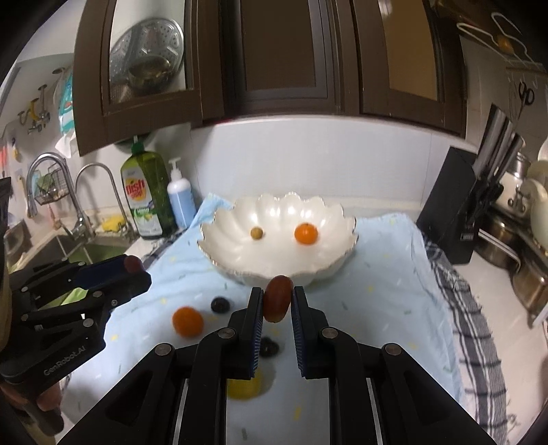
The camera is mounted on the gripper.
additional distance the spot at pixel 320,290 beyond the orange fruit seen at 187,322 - 3.0 in
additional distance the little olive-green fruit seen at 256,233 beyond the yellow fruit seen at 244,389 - 10.7 in
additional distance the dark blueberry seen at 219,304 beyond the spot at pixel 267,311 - 6.7 in
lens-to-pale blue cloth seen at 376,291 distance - 12.0 in
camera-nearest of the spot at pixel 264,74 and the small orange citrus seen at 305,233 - the small orange citrus seen at 305,233
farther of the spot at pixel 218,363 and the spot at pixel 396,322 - the spot at pixel 396,322
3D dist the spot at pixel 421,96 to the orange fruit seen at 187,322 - 27.8 in
